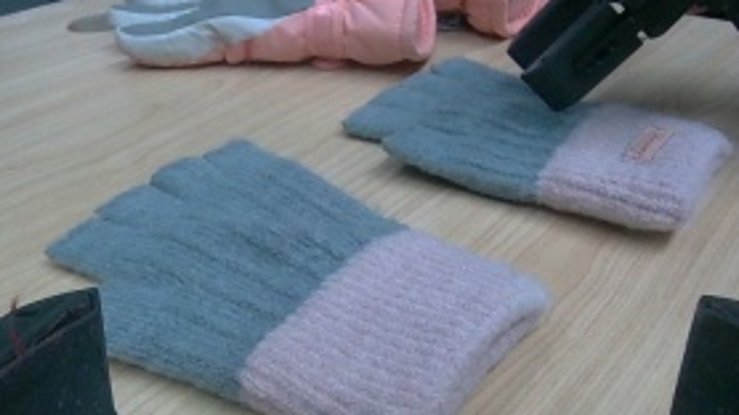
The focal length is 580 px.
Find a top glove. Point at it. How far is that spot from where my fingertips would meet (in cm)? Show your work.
Where the fingertips would meet: at (386, 331), depth ~ 11.4 cm
Top glove: at (195, 19), depth ~ 33.5 cm
Forward = object depth - fingertip depth = 33.5 - 11.4 = 22.1 cm
Right of the fingertips ~ -9.3 cm
Down from the fingertips ~ -16.7 cm
Distance = sqrt(forward**2 + right**2 + down**2) = sqrt(22.1**2 + (-9.3)**2 + (-16.7)**2) = 29.2 cm
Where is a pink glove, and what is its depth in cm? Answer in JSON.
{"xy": [501, 6], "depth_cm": 34.8}
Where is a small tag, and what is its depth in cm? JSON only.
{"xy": [644, 150], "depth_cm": 22.3}
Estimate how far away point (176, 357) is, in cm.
16.1
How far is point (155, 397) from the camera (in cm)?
16.1
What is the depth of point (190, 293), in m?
0.179
